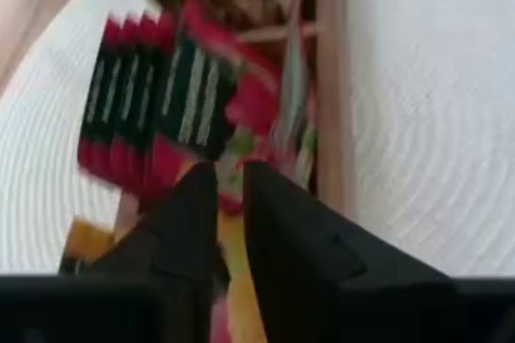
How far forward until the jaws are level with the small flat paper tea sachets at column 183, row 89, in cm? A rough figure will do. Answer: I'd say 5 cm.
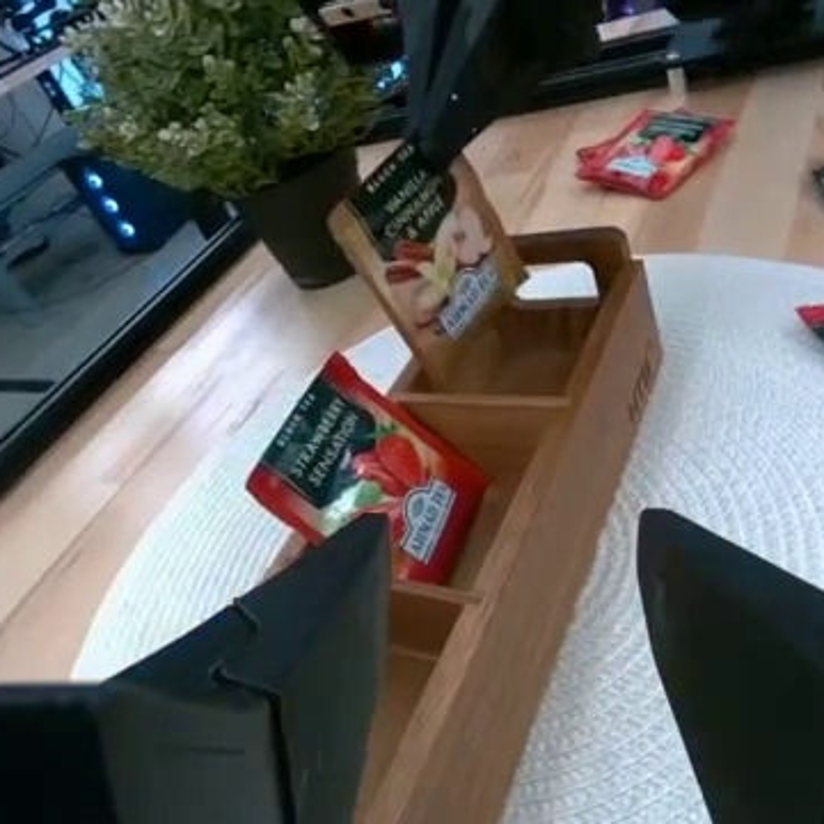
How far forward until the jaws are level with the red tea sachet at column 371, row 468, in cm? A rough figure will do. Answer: I'd say 13 cm.
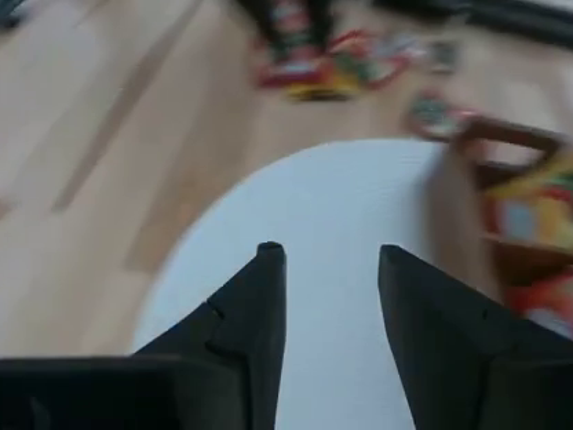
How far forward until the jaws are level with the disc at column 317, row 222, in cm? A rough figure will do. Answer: I'd say 15 cm.
